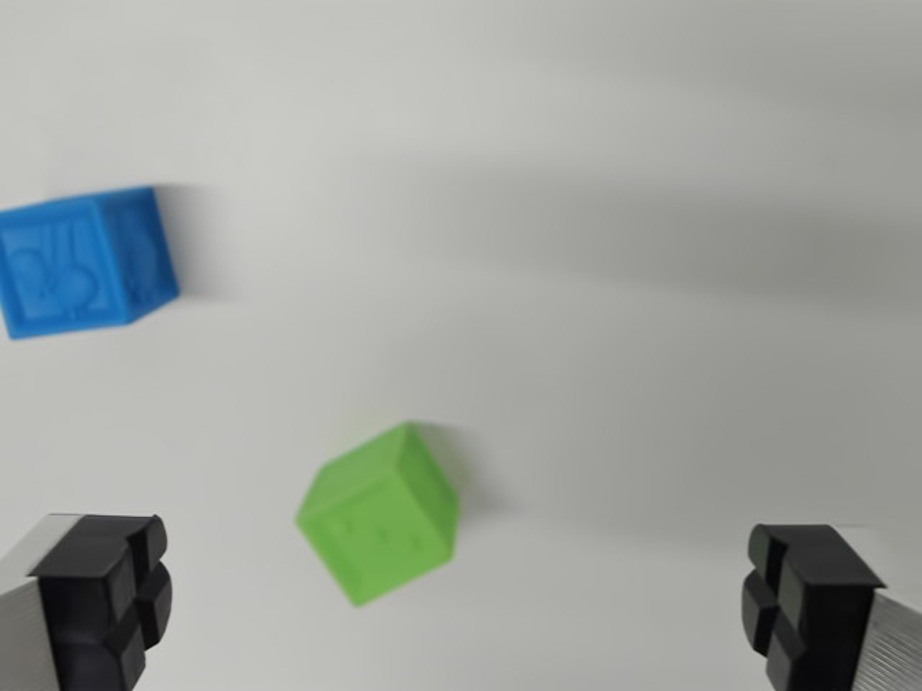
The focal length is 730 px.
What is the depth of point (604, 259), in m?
0.347
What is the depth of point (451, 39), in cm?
32.1
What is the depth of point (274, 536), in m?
0.391
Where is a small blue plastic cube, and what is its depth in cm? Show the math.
Position in the image: (84, 259)
Opposite edges: (74, 197), (94, 327)
Size in the image = √((94 − 74)² + (327 − 197)²) = 132 px
Physical size ≈ 5.3 cm
Distance = focal length × physical size ÷ size in the image = 730 × 5.3 ÷ 132 = 29.3 cm
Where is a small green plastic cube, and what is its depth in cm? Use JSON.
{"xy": [379, 510], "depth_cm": 32.8}
